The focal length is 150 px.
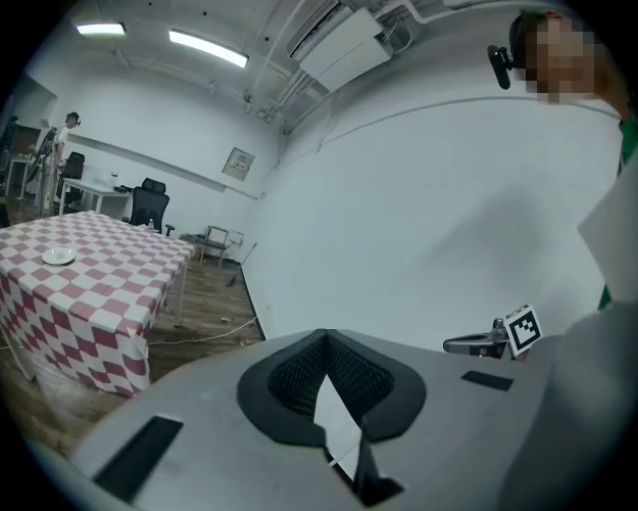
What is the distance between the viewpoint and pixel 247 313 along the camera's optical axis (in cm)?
171.5

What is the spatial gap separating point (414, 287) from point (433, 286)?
0.070 meters

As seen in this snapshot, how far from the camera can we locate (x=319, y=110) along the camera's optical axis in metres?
1.867

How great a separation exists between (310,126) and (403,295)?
274.4 centimetres

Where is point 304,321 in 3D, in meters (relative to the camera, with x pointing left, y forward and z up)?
(0.096, 0.985, -0.440)

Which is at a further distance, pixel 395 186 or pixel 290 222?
pixel 290 222

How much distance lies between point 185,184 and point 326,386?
3.445 meters

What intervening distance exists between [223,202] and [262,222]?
1.073 metres

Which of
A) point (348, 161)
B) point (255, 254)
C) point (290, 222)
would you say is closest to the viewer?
point (348, 161)

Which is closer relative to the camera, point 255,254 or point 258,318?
point 258,318

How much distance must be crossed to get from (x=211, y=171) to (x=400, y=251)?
10.679 ft

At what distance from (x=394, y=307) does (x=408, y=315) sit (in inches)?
2.68

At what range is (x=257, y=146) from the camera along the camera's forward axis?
259.9 cm

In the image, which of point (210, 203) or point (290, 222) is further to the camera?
point (210, 203)

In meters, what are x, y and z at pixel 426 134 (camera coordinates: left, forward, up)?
(-0.568, 0.594, 0.649)

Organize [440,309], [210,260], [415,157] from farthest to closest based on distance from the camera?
[210,260]
[415,157]
[440,309]

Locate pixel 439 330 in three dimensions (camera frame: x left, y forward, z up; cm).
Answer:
(-41.0, 41.6, -25.9)

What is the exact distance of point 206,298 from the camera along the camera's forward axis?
5.205ft

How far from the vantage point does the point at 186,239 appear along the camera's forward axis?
89.52 inches

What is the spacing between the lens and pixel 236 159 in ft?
8.144

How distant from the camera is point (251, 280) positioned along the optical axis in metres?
2.099

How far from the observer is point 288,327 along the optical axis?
43.68 inches

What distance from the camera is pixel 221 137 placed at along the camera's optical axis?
217.7 centimetres
